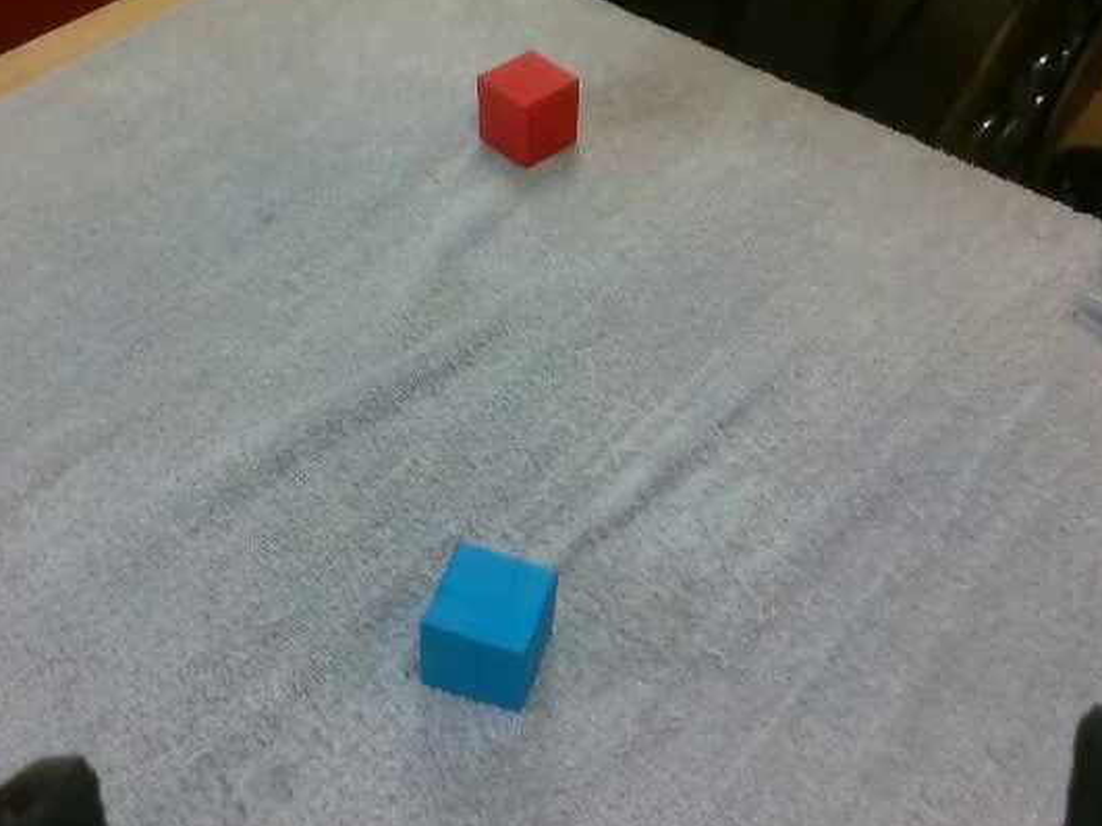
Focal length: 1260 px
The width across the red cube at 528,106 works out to 5.0 cm.
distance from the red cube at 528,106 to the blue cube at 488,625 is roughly 29.3 cm
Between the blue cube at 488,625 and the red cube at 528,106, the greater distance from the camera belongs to the red cube.
